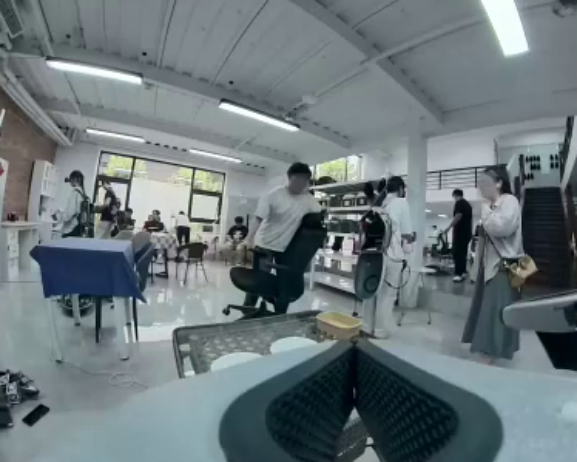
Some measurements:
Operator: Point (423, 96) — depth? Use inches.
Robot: 93
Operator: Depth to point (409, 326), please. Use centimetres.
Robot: 237
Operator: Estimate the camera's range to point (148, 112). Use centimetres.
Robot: 393
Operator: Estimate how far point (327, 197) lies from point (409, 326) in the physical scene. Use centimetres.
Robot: 269
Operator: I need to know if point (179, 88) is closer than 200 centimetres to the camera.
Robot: No.
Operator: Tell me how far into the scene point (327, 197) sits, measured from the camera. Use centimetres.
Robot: 426
